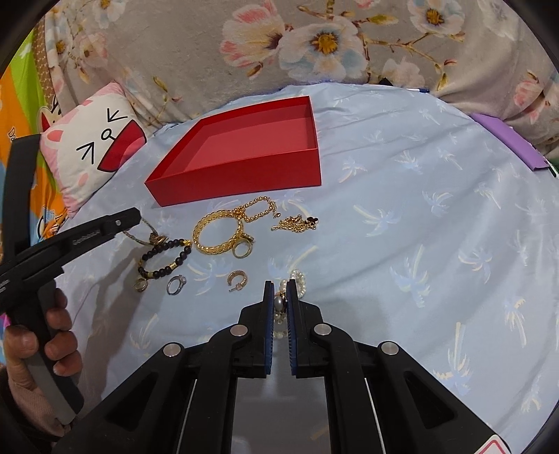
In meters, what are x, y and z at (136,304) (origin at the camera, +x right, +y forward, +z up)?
(-0.155, 0.186, -0.075)

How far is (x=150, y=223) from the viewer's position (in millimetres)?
273

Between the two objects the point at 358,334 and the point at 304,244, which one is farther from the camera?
the point at 304,244

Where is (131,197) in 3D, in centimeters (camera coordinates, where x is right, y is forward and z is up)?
(-29.5, 34.9, 7.5)

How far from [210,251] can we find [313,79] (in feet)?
1.707

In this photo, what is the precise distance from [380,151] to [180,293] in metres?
0.313

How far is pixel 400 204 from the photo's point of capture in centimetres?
20.5

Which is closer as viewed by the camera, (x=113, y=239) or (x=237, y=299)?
(x=237, y=299)

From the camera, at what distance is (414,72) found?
1.195 ft

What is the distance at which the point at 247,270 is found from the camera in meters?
0.190

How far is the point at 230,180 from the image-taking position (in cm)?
25.1

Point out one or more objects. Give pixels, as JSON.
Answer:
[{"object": "pearl bracelet", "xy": [297, 278]}, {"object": "silver ring", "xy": [175, 285]}, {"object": "gold bangle", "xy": [217, 234]}]

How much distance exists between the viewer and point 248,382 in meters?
0.126

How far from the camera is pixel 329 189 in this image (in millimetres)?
242

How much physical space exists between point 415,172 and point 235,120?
362 mm

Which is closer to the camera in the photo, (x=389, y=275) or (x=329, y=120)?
(x=389, y=275)

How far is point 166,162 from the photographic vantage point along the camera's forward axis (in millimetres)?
303

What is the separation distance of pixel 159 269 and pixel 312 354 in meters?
0.205
